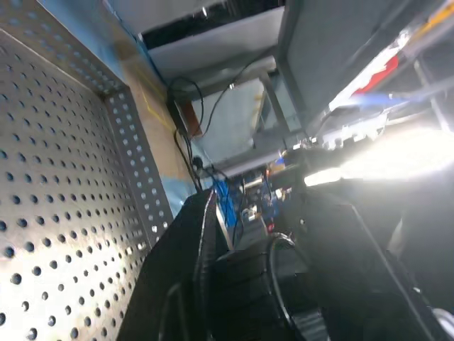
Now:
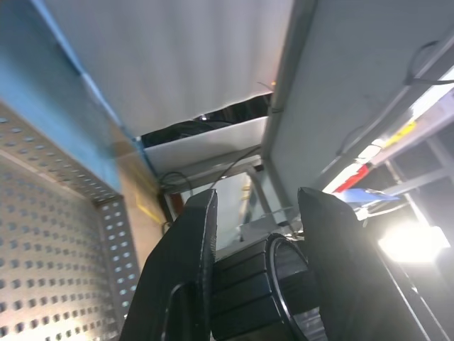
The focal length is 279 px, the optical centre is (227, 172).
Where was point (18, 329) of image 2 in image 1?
[39, 202]
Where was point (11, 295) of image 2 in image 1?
[23, 168]
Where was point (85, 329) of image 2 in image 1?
[108, 213]
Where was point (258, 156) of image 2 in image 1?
[272, 58]
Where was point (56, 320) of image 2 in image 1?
[76, 200]
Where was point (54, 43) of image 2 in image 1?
out of view
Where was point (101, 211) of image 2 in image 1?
[109, 104]
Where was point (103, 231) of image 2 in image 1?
[114, 126]
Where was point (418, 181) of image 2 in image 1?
[446, 83]
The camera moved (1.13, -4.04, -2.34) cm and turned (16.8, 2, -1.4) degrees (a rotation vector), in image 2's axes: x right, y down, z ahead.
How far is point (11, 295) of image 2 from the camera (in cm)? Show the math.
In image 1: (23, 168)
Lens distortion: small
With the camera's turn undone = (23, 168) rotated by (-16.8, -2, 1.4) degrees = (-1, 247)
Parallax in y = 247 - 295 = -48 px
Pixels from centre = 247 - 172 = 75 px
Depth = (focal length * move down - pixels from centre * move ahead) / parallax = (279 * (-4.04) - 75 * (-2.34)) / (-48) = (-1127.16 - (-175.5)) / (-48) = -951.66 / (-48) = 19.8 cm
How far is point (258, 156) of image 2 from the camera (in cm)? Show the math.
In image 1: (272, 58)
Lens distortion: small
With the camera's turn undone = (272, 58) rotated by (-16.8, -2, 1.4) degrees = (261, 147)
Parallax in y = 147 - 156 = -9 px, too small to triangulate
Depth ~ 114.3 cm
